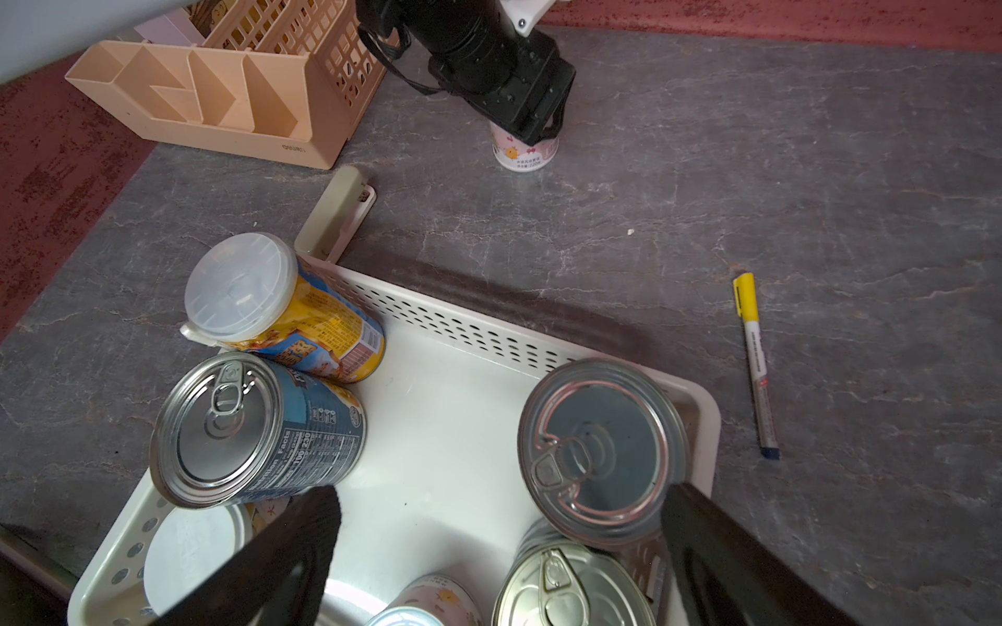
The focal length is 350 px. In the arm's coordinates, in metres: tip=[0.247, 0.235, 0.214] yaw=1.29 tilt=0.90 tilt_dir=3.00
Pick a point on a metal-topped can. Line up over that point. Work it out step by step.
Metal-topped can: pixel (603, 442)
Spot straight below the gripper: (525, 494)
Gap right in the image ~ 0.041 m
Gap up in the image ~ 0.023 m
Image right, in the arm's axes = (cos(yaw), sin(yaw)) = (cos(1.29), sin(1.29)) = (0.277, 0.961)
Image up, in the arm's axes = (-sin(yaw), cos(yaw)) = (-0.961, 0.277)
Move = gap right * image right + gap up * image up = 0.041 * (0.277, 0.961) + 0.023 * (-0.961, 0.277) = (-0.011, 0.046) m
Goal = tip + move = (0.247, 0.235) + (-0.011, 0.046) = (0.236, 0.281) m
Distance to move = sqrt((-0.011)**2 + 0.046**2) = 0.047 m
Already lined up (within 0.02 m)? 0.047 >= 0.02, so no
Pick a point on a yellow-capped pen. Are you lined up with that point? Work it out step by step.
Yellow-capped pen: pixel (746, 301)
Spot straight below the gripper: (525, 494)
Gap right in the image ~ 0.182 m
Gap up in the image ~ 0.137 m
Image right, in the arm's axes = (cos(yaw), sin(yaw)) = (cos(1.29), sin(1.29)) = (0.277, 0.961)
Image up, in the arm's axes = (-sin(yaw), cos(yaw)) = (-0.961, 0.277)
Move = gap right * image right + gap up * image up = 0.182 * (0.277, 0.961) + 0.137 * (-0.961, 0.277) = (-0.081, 0.213) m
Goal = tip + move = (0.247, 0.235) + (-0.081, 0.213) = (0.166, 0.448) m
Distance to move = sqrt((-0.081)**2 + 0.213**2) = 0.228 m
Lined up (within 0.02 m)? 0.228 >= 0.02, so no
